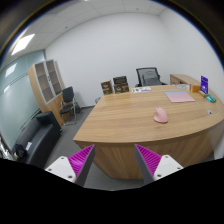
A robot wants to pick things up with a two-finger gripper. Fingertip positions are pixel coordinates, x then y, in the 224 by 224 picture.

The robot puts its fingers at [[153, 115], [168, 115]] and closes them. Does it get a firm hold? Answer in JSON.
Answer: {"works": true}

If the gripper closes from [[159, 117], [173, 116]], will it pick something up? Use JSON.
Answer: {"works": false, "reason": "finger_hits_object"}

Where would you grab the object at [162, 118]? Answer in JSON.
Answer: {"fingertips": [[153, 115], [168, 116]]}

